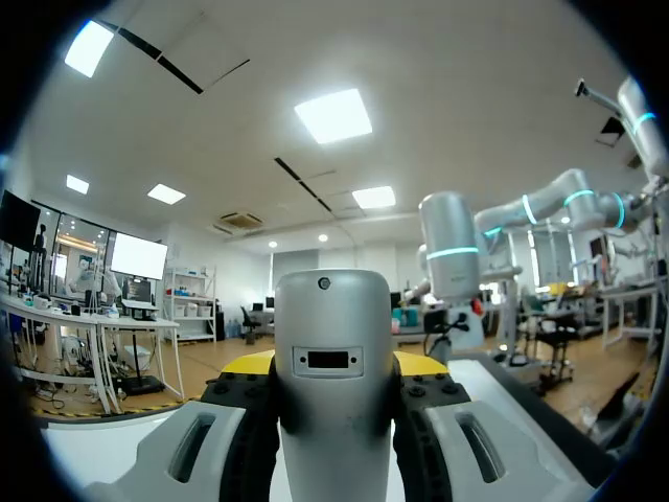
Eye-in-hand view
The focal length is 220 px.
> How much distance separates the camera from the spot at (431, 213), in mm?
I'd say 368 millimeters.
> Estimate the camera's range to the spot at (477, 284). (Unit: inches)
Looks like 13.0 inches.
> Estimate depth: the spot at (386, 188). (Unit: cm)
About 320.6 centimeters.
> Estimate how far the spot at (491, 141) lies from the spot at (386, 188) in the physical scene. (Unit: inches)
Just about 68.5 inches.
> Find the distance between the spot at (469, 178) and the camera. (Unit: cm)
Looks like 274.6 centimeters.
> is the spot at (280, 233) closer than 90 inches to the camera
No.
